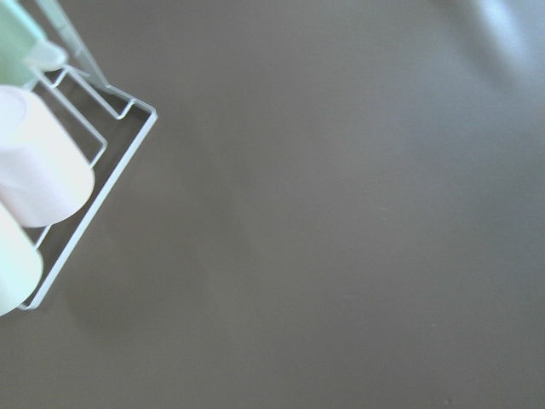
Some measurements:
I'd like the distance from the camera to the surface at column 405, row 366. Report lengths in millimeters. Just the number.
361
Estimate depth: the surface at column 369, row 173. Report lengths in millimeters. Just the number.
393
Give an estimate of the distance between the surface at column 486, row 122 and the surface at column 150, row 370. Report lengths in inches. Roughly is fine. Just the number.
16
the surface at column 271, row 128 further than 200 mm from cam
Yes.
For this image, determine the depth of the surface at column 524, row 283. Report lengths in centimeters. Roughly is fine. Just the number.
39
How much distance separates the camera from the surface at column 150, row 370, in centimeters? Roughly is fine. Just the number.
33
